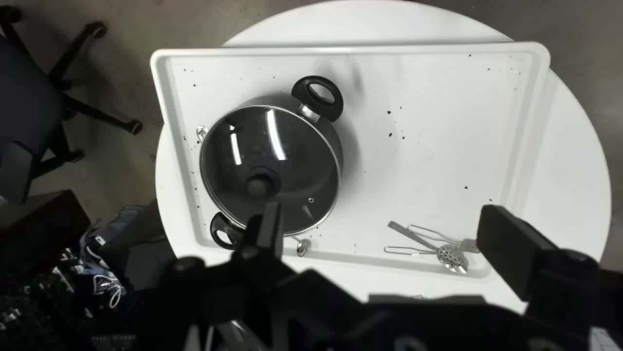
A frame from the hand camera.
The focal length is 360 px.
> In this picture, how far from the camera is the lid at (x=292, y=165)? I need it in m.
Roughly 0.714 meters from the viewpoint.
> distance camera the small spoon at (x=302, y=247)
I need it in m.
It's roughly 0.798 meters from the lens.
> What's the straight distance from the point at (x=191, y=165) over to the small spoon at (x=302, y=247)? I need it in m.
Close to 0.302 meters.
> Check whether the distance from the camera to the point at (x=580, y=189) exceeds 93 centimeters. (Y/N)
N
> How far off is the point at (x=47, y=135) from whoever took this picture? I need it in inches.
I'd say 45.7 inches.
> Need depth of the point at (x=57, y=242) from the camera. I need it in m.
Looks like 1.862 meters.
